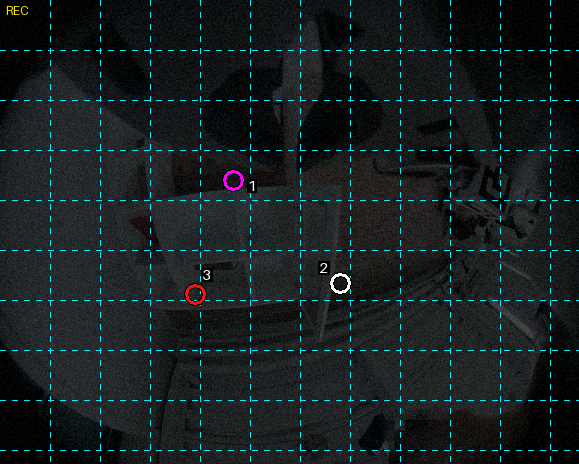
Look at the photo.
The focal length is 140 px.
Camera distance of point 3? 74.8 cm.
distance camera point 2 128.4 cm.
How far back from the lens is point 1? 78.2 cm.
